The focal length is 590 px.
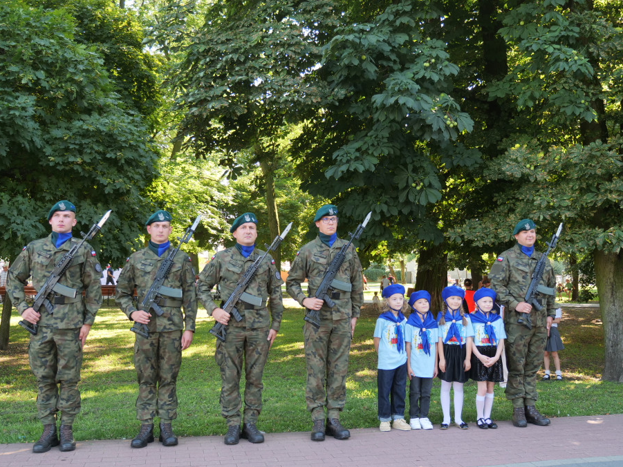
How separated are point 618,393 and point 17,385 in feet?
33.5

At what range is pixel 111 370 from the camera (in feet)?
41.4

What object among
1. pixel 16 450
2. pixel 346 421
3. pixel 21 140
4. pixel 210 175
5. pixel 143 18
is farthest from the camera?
pixel 210 175

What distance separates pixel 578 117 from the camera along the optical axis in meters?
9.56

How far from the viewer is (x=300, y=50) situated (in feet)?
33.6

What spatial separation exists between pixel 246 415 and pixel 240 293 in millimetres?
1334

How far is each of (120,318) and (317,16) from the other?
17.5m

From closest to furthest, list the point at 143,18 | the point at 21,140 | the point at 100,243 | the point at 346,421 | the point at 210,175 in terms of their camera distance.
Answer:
the point at 346,421 < the point at 21,140 < the point at 100,243 < the point at 143,18 < the point at 210,175

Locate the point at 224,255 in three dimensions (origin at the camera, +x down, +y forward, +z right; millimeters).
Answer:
(245, 6476, -948)

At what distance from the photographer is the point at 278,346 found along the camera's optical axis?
1593 centimetres

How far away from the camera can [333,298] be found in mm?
6588

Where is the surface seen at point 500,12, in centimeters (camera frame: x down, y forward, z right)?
(-455, 1220, 388)

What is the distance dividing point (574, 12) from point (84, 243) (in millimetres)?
8679

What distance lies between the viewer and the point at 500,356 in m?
6.99

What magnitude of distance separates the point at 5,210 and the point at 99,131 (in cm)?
200

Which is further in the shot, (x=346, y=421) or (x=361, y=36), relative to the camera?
(x=361, y=36)

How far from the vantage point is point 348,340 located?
6558mm

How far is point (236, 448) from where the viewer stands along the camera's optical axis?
20.0ft

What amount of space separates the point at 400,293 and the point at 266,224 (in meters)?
28.4

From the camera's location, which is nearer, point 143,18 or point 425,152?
point 425,152

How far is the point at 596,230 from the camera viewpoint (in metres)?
9.57

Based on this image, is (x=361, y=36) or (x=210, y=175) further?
(x=210, y=175)

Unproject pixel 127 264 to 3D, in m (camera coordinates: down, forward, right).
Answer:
(0.33, 6.32, -1.95)
